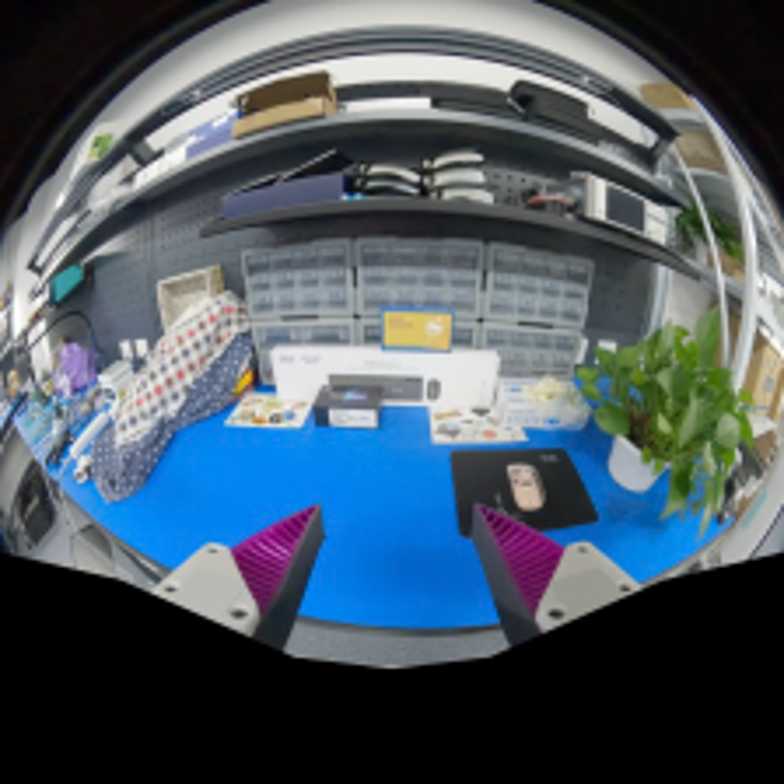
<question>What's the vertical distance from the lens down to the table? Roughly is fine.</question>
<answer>It's 400 millimetres up.</answer>
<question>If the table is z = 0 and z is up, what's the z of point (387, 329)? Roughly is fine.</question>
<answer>It's 195 millimetres up.</answer>
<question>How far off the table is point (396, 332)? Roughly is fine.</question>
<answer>Its height is 188 millimetres.</answer>
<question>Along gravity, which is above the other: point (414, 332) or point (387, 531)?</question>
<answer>It's point (414, 332).</answer>
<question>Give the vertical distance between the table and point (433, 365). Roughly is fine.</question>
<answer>It's 111 millimetres up.</answer>
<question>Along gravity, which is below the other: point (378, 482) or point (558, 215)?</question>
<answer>It's point (378, 482).</answer>
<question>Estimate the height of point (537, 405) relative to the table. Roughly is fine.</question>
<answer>Its height is 61 millimetres.</answer>
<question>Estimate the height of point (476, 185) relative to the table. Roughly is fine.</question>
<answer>Its height is 514 millimetres.</answer>
